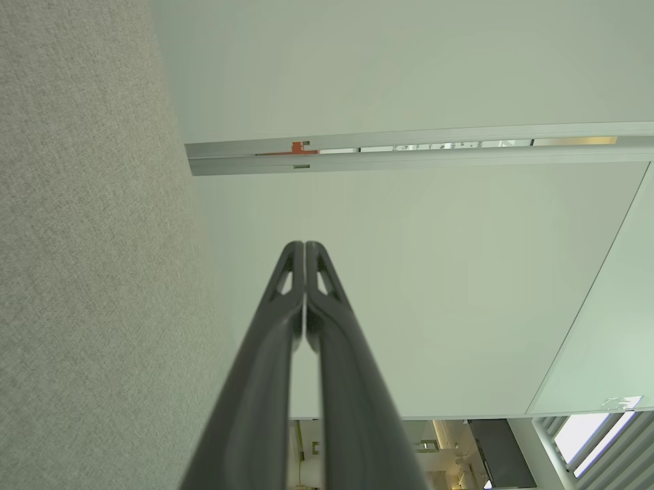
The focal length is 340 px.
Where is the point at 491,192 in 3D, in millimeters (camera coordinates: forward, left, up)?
(762, -363, 117)

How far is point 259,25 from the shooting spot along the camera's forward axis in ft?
1.830

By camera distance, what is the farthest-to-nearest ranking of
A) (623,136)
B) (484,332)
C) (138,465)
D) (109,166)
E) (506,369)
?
(506,369) → (484,332) → (623,136) → (138,465) → (109,166)

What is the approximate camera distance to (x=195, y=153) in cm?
67.3

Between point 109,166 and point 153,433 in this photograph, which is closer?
point 109,166

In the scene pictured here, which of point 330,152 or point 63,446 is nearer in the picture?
point 63,446

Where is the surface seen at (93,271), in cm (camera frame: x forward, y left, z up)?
(20.0, 15.1, -1.8)

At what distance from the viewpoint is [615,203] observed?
799 millimetres

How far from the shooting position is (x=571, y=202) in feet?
2.588

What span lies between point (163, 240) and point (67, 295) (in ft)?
0.404

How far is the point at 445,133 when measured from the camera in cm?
67.9

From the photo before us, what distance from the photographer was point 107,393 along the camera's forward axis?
0.698ft

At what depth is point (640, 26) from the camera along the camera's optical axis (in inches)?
23.13

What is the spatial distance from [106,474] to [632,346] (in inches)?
55.70

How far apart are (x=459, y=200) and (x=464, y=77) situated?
0.848 feet

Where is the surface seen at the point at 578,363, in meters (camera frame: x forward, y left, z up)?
(1.120, -0.798, -0.378)

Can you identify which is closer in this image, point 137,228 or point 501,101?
point 137,228

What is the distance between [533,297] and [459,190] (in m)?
0.415

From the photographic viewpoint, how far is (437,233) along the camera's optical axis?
0.812 meters

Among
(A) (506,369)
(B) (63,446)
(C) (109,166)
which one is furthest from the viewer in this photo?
(A) (506,369)

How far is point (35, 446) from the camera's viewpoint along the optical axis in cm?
15.5

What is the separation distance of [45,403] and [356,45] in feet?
2.117

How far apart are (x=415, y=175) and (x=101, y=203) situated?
63.5cm
